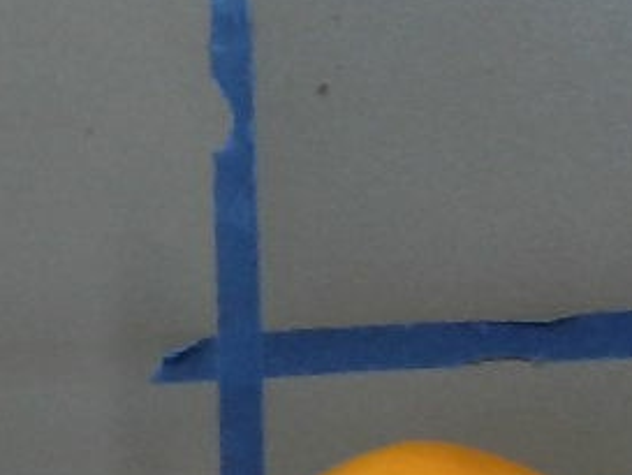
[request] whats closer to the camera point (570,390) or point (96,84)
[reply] point (570,390)
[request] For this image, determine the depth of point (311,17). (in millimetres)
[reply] about 241 millimeters
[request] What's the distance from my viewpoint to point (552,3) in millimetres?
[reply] about 227 millimeters
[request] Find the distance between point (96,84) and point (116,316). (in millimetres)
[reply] about 53 millimeters
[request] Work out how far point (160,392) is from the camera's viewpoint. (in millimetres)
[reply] about 240 millimeters
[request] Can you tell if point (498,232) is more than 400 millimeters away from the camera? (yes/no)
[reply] no
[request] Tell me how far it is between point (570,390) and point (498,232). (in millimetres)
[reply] about 36 millimeters
